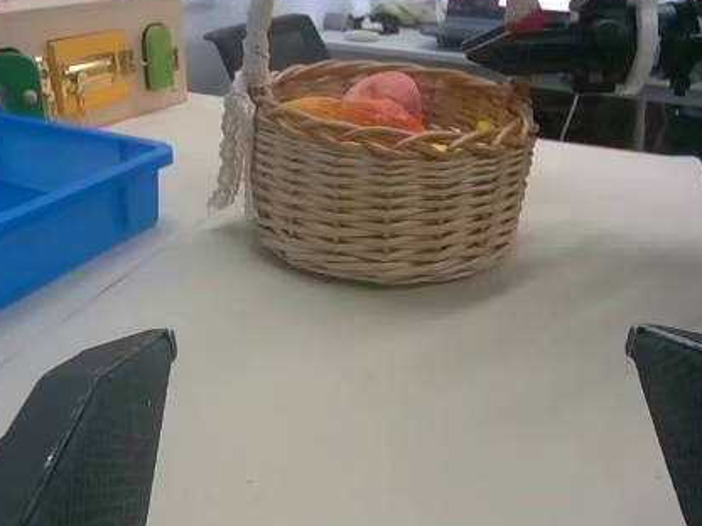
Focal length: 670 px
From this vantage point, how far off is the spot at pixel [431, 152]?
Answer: 38.6cm.
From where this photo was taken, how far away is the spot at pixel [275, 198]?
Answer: 44.0cm.
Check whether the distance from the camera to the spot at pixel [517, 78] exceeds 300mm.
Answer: Yes.
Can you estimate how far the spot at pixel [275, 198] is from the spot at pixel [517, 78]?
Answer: 18.3cm.
